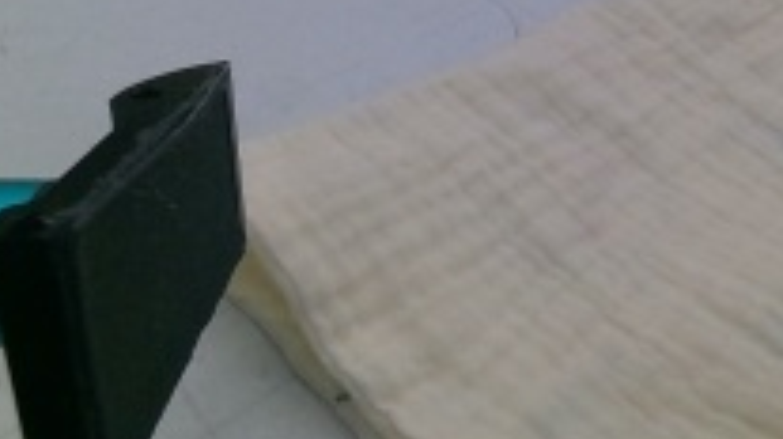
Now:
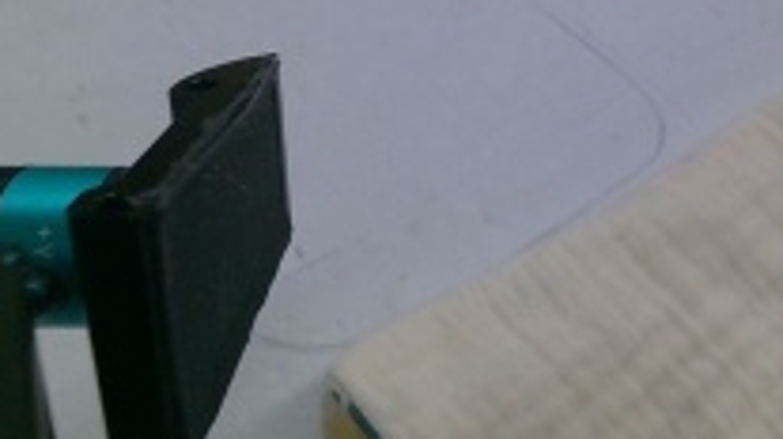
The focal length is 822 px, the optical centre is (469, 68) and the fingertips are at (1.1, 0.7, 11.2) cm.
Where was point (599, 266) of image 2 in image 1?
[429, 105]
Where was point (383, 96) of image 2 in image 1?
[269, 21]
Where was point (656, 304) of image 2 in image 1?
[475, 128]
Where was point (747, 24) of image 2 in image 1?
out of view
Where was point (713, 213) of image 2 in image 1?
[535, 67]
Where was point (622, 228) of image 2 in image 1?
[452, 79]
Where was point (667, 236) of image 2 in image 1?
[492, 83]
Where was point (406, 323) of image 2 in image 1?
[253, 144]
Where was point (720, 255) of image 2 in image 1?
[540, 96]
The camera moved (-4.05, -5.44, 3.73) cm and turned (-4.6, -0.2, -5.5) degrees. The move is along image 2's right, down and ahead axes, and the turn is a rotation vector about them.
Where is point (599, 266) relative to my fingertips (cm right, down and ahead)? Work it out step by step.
Same point in image 1: (429, 105)
Lens distortion: small
Without the rotation = (429, 105) rotated by (4.6, 0.2, 5.5) degrees = (432, 35)
Disparity in y = 35 − 266 = -231 px
Pixels from centre = 35 − 68 = -33 px
Depth = (focal length × move down − pixels from centre × move ahead) / disparity = (822 × (-5.44) − (-33) × 3.73) / (-231) = (-4471.68 − (-123.09)) / (-231) = -4348.59 / (-231) = 18.8 cm
Right of the camera = (x − centre x) × depth / focal length = (599 − 469) × 18.8 / 822 = 3.0 cm
Down from the camera = (y − centre y) × depth / focal length = (266 − 68) × 18.8 / 822 = 4.5 cm
Offset = (right, down, depth) − fingertips = (3.0, 4.5, 18.8) − (1.1, 0.7, 11.2) = (1.9, 3.8, 7.6) cm
Is that point where the fingertips would close? no
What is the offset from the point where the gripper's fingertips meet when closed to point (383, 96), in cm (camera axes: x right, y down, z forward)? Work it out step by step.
Same point in image 1: (269, 21)
Lens distortion: small
Without the rotation = (269, 21) rotated by (4.6, 0.2, 5.5) degrees = (279, -65)
Disparity in y = -65 − 96 = -161 px
Pixels from centre = -65 − 68 = -133 px
Depth = (focal length × move down − pixels from centre × move ahead) / disparity = (822 × (-5.44) − (-133) × 3.73) / (-161) = (-4471.68 − (-496.09)) / (-161) = -3975.59 / (-161) = 24.7 cm
Right of the camera = (x − centre x) × depth / focal length = (383 − 469) × 24.7 / 822 = -2.6 cm
Down from the camera = (y − centre y) × depth / focal length = (96 − 68) × 24.7 / 822 = 0.8 cm
Offset = (right, down, depth) − fingertips = (-2.6, 0.8, 24.7) − (1.1, 0.7, 11.2) = (-3.7, 0.1, 13.5) cm
Is that point where the fingertips would close? no
